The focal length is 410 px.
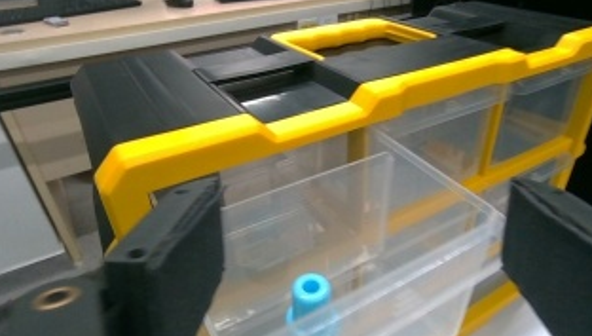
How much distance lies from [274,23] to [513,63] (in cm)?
118.4

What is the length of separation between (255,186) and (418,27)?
205mm

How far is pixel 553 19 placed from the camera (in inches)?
13.59

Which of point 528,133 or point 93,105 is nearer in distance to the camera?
point 93,105

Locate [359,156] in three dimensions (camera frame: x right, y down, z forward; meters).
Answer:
(0.037, -0.007, 0.240)

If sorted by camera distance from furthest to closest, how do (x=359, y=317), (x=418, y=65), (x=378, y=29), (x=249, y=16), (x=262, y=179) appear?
(x=249, y=16) > (x=378, y=29) > (x=418, y=65) > (x=262, y=179) > (x=359, y=317)

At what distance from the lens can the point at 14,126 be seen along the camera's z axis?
3.846 feet

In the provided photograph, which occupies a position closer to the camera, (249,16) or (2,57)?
(2,57)

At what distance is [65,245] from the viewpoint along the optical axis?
4.503 feet

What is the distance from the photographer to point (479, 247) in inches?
5.84

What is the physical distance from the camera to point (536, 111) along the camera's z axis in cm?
32.3

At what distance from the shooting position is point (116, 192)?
0.165 m

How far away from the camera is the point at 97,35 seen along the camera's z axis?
1162 mm

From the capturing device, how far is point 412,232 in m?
0.222

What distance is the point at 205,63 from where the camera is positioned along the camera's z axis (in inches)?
10.84

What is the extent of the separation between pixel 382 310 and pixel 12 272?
5.047 ft

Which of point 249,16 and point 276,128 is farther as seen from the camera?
point 249,16

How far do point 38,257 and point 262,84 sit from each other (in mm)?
1419

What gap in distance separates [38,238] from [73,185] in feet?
0.850

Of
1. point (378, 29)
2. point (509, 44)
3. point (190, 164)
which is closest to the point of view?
point (190, 164)

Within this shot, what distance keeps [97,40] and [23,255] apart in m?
0.727

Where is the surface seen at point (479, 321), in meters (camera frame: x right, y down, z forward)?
(0.199, 0.167, 0.429)

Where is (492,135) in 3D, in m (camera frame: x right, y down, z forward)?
(0.146, -0.024, 0.298)
